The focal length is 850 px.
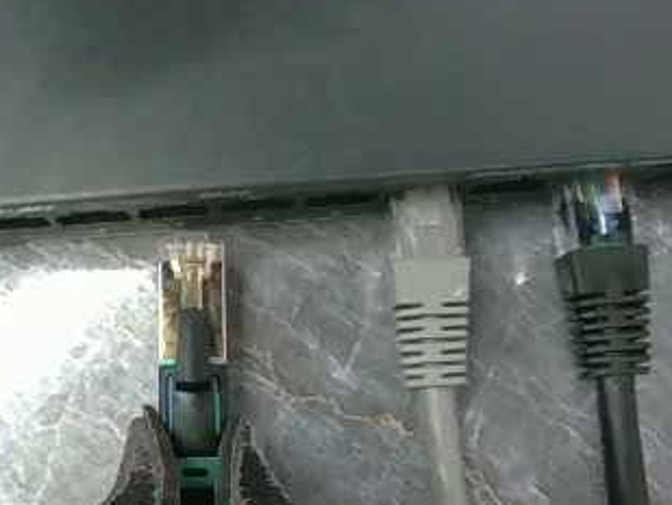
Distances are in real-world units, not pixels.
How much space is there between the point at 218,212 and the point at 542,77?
2.30 inches

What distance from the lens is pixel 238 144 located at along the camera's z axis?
0.14m

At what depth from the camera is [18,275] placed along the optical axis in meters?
0.16

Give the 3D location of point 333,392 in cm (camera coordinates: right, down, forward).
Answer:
(-0.1, 2.6, 15.6)

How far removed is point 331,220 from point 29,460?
72 millimetres

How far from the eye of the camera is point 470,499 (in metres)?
0.15

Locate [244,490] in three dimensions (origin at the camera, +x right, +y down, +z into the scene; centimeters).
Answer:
(-1.2, 3.1, 10.7)

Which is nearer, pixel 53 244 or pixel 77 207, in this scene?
pixel 77 207

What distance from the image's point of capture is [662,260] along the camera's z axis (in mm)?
168

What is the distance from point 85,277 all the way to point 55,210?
0.077 feet

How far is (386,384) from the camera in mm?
158

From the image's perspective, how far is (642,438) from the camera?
6.27 inches

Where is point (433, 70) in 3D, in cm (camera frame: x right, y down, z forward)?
(1.5, -2.9, 14.6)

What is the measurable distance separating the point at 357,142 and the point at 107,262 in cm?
5.3

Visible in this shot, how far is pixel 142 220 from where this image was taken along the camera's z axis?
0.15 metres

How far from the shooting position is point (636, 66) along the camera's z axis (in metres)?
0.15

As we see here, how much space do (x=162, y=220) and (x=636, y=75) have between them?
8.3cm

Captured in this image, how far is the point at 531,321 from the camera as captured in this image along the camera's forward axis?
0.534ft
